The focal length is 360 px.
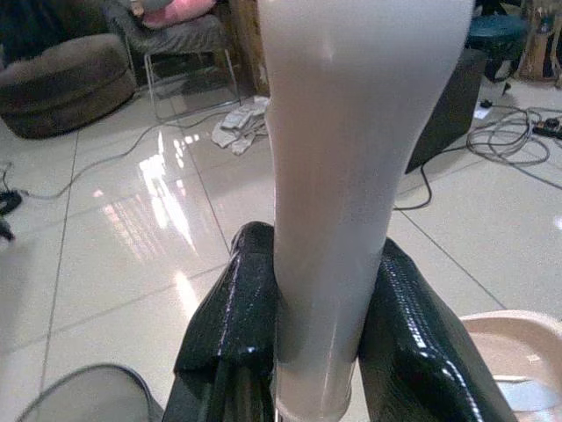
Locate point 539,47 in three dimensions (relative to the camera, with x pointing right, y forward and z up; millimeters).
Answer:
(967, 1353, 625)

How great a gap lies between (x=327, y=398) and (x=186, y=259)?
100.1 centimetres

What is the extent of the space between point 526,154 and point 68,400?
4.437 ft

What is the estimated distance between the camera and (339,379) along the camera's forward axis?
0.087 meters

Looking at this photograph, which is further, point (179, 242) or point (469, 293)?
point (179, 242)

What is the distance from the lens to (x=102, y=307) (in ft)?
3.156

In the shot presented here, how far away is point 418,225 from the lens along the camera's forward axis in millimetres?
1003

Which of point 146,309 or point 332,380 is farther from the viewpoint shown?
point 146,309

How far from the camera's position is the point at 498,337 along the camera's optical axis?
56.6 centimetres

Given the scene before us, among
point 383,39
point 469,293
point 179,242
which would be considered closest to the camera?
point 383,39

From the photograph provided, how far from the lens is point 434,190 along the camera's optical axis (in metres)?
1.091

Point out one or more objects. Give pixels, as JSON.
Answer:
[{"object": "broom handle", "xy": [352, 175]}]

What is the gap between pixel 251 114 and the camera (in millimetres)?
1425

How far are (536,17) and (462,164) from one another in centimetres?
68.5

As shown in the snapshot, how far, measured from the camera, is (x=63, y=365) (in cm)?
85.6

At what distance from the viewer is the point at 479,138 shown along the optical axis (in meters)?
1.235

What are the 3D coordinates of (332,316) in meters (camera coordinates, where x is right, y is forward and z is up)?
(0.009, 0.070, -0.020)
